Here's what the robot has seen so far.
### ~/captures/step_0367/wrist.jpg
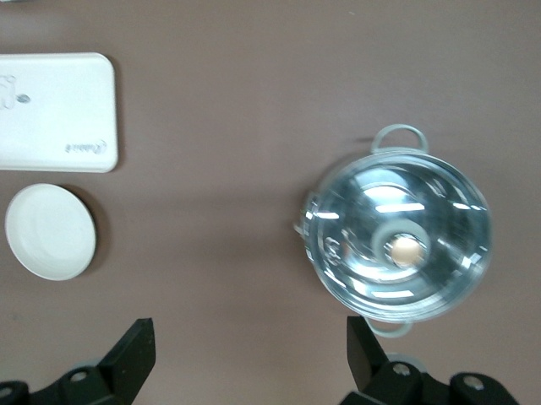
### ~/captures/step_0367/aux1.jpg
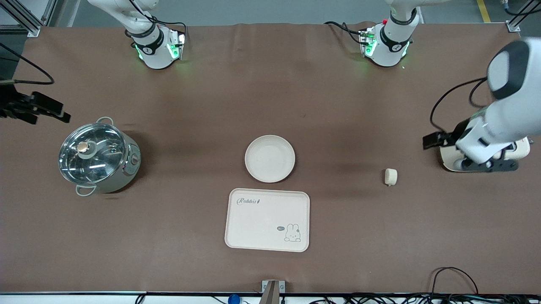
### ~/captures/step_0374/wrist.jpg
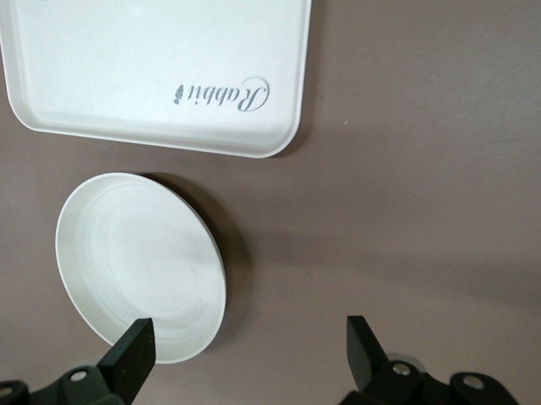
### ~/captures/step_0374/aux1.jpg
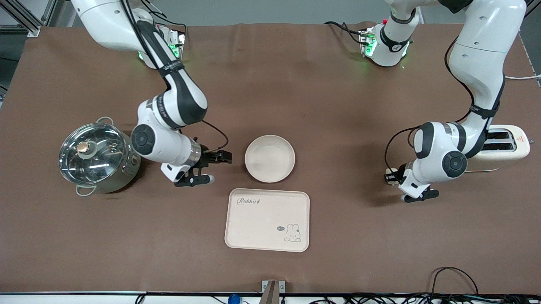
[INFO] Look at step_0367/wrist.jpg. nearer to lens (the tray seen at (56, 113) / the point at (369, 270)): the point at (369, 270)
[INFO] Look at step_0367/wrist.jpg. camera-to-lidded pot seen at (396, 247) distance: 16.6 inches
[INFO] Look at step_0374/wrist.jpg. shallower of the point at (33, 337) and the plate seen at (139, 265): the plate seen at (139, 265)
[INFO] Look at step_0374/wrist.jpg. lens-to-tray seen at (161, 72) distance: 10.8 inches
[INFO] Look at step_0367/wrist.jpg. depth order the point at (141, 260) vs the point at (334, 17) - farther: the point at (141, 260)
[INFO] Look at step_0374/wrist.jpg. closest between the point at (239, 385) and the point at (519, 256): the point at (519, 256)
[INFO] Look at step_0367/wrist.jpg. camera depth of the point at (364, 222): 21.1 inches
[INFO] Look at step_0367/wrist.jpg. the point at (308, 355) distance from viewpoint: 24.9 inches
